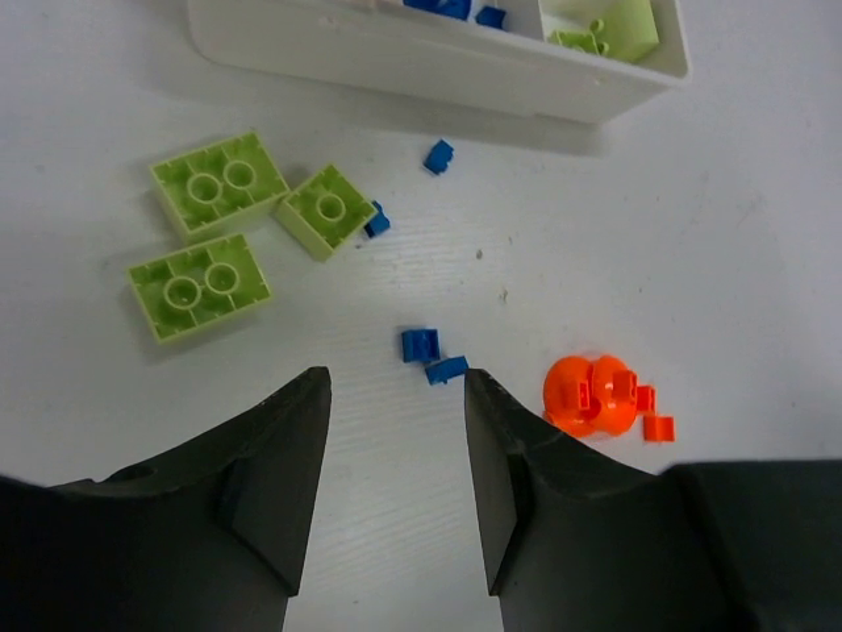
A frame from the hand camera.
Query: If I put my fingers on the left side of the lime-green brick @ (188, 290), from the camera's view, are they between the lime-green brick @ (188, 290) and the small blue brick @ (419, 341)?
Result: No
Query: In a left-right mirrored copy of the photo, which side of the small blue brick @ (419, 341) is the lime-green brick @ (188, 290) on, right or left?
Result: Right
